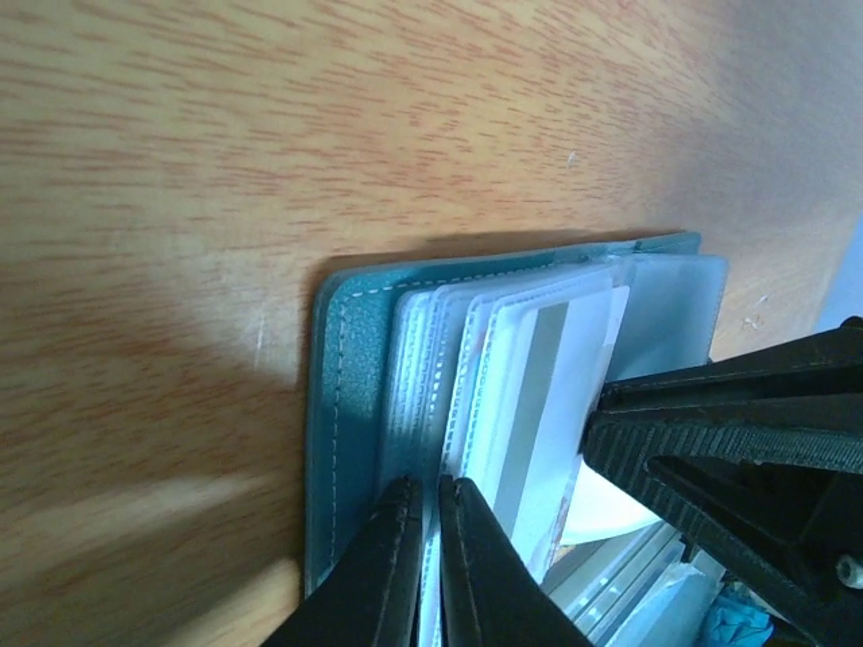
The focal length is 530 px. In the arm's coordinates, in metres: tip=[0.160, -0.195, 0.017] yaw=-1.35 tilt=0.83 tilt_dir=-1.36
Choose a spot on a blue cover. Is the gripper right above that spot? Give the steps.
Blue cover: at (355, 302)
Where the gripper would land: (430, 506)
Gap right in the image ≈ -0.007 m
Gap up in the image ≈ 0.041 m
Image right, in the arm's axes = (cos(yaw), sin(yaw)) = (cos(-1.35), sin(-1.35)) = (0.219, -0.976)
Image up, in the arm's axes = (-sin(yaw), cos(yaw)) = (0.976, 0.219)
Move = gap right × image right + gap up × image up = -0.007 × (0.219, -0.976) + 0.041 × (0.976, 0.219) = (0.038, 0.016) m
New position = tip + move = (0.160, -0.195) + (0.038, 0.016) = (0.198, -0.179) m
Length of the move = √(0.038² + 0.016²) = 0.041 m
Lined up (within 0.02 m)? 0.041 ≥ 0.02, so no
